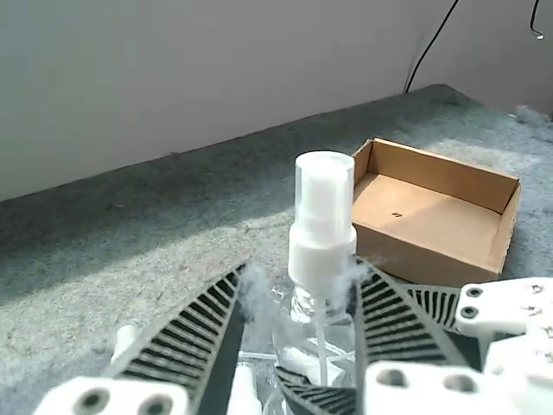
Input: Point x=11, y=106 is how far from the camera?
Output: The camera is separated from point x=11, y=106 by 0.372 m.
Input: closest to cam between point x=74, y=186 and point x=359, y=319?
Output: Out of point x=74, y=186 and point x=359, y=319, closest to the camera is point x=359, y=319.
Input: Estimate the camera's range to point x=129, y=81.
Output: In camera coordinates, point x=129, y=81 has a depth of 0.420 m.
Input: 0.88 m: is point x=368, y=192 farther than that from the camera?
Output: no
